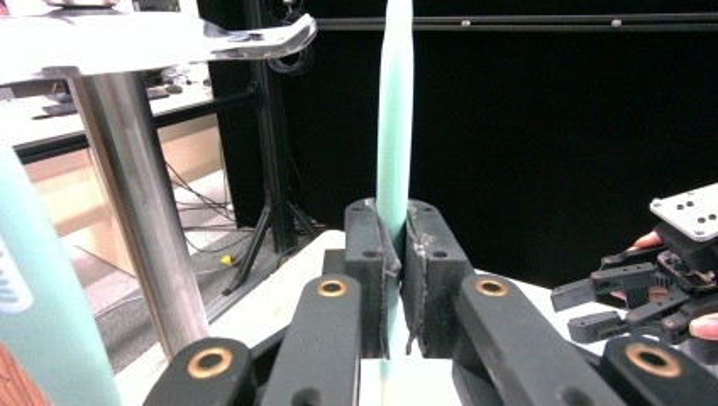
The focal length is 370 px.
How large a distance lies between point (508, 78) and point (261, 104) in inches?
35.83

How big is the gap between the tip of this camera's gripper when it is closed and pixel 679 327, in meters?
0.287

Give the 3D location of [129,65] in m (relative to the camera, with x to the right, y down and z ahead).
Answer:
(-0.048, -0.029, 0.077)

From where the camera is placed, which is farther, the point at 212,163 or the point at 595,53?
the point at 212,163

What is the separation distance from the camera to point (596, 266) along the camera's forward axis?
1.182 metres

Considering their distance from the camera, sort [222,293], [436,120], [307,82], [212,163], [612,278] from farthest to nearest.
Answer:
[212,163] > [222,293] > [307,82] > [436,120] > [612,278]

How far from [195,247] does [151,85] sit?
86.8 cm

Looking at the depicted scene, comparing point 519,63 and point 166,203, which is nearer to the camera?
point 166,203

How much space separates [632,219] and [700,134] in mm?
272

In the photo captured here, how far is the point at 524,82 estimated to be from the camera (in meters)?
1.074

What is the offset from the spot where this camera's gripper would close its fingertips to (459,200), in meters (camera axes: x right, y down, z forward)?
(0.353, -0.018, 1.211)

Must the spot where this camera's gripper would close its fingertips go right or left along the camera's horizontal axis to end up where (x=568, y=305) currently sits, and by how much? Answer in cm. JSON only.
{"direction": "right", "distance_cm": 18.4}

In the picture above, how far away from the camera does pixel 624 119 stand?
3.249 ft

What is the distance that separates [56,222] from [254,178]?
2.535 feet

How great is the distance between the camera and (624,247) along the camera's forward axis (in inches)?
43.96

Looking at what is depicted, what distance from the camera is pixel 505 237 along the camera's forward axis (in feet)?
4.244

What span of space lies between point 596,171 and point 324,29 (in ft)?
3.269

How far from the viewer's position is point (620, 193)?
3.493 ft

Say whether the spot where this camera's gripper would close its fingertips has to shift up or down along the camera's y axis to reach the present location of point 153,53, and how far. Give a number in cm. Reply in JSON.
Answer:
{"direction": "up", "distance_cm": 4.0}

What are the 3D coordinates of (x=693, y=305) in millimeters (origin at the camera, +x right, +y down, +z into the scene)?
(252, 77, 275)

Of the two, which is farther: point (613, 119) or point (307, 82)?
point (307, 82)

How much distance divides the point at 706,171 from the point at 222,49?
4.194ft

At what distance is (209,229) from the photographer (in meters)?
2.114

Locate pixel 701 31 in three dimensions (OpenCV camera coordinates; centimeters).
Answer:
(78.3, -39.4, 83.7)

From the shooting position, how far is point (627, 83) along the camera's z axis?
0.957m

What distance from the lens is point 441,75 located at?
118.3 centimetres

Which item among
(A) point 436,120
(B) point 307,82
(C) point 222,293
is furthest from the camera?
(C) point 222,293
